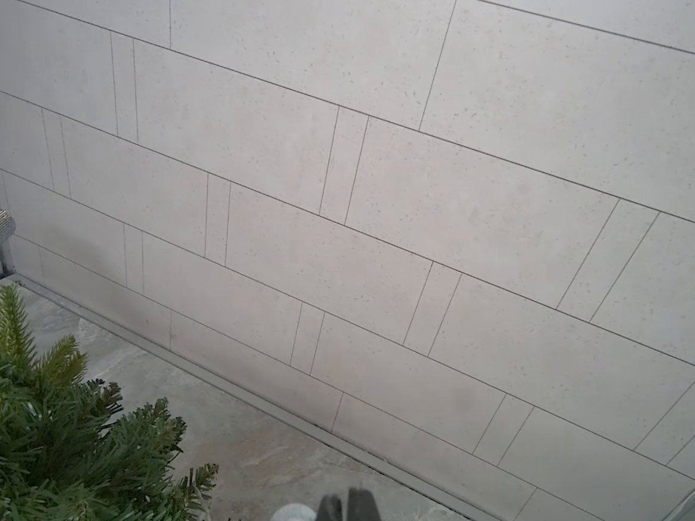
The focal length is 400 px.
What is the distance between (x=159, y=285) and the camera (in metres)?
0.69

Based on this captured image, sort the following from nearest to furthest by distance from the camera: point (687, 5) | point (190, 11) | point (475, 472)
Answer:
point (687, 5) → point (190, 11) → point (475, 472)

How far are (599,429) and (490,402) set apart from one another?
5.20 inches

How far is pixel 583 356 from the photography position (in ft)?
1.56

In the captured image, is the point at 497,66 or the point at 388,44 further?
the point at 388,44

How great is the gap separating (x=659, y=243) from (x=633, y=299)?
6.2 cm

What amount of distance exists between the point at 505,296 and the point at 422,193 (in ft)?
0.50

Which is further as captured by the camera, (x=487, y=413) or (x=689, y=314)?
(x=487, y=413)

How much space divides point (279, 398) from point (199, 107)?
0.45m

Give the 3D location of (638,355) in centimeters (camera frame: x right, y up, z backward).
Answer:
(32.9, -10.2, -45.2)

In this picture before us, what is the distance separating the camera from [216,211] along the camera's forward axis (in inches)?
23.15

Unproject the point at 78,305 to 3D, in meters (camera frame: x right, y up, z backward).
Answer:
(-0.524, -0.083, -0.778)

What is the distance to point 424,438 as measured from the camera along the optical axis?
60.7 cm

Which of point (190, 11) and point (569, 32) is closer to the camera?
point (569, 32)

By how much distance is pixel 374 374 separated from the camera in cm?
59.7

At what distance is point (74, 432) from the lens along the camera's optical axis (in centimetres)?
26.6

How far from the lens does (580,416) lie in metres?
0.50

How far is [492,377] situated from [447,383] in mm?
62

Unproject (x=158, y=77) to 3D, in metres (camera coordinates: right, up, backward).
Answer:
(-0.250, 0.223, -0.540)

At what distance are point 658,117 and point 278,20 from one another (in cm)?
39.1

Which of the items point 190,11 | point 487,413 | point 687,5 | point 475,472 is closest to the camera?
point 687,5

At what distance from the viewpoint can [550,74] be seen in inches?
15.33

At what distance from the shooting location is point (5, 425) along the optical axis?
23.5cm
